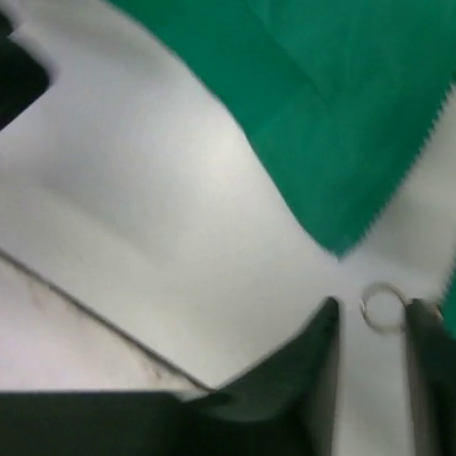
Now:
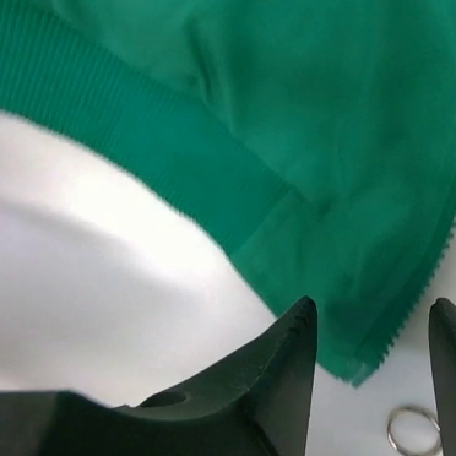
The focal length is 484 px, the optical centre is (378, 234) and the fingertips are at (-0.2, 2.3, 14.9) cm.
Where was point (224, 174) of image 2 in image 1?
[254, 64]
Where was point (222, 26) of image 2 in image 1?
out of view
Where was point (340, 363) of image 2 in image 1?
[328, 235]
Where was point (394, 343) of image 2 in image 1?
[375, 223]
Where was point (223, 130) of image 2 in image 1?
[259, 24]
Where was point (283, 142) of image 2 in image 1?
[306, 40]
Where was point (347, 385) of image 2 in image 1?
[331, 257]
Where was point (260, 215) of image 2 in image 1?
[279, 103]
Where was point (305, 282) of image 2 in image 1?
[310, 166]
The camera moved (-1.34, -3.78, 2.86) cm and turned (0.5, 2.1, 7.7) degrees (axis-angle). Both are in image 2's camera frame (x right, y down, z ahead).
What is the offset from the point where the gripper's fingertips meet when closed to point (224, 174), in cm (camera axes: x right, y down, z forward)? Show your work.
Match in image 1: (254, 64)
Lens distortion: small
With the camera's turn undone = (254, 64) rotated by (-0.5, -2.1, -7.7) degrees = (214, 86)
Shift in y = 86 − 174 = -88 px
Pixels from centre = 86 − 234 = -148 px
Depth = (focal length × move down − pixels from centre × move ahead) / shift = (484 × (-3.78) − (-148) × 2.86) / (-88) = (-1829.52 − (-423.28)) / (-88) = -1406.24 / (-88) = 16.0 cm
Right of the camera = (x − centre x) × depth / focal length = (224 − 378) × 16.0 / 484 = -5.1 cm
Down from the camera = (y − centre y) × depth / focal length = (174 − 234) × 16.0 / 484 = -2.0 cm
From the fingertips = (right, down, depth) − fingertips = (-5.1, -2.0, 16.0) − (-0.2, 2.3, 14.9) = (-4.9, -4.3, 1.1) cm
Between the fingers? no
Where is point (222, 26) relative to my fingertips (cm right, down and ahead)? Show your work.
Match in image 1: out of view, so can't triangulate
Estimated depth ≈ 13.4 cm
Right of the camera = (x − centre x) × depth / focal length = (222 − 378) × 13.4 / 484 = -4.3 cm
Down from the camera = (y − centre y) × depth / focal length = (26 − 234) × 13.4 / 484 = -5.8 cm
From the fingertips = (right, down, depth) − fingertips = (-4.3, -5.8, 13.4) − (-0.2, 2.3, 14.9) = (-4.1, -8.1, -1.5) cm
Between the fingers? no
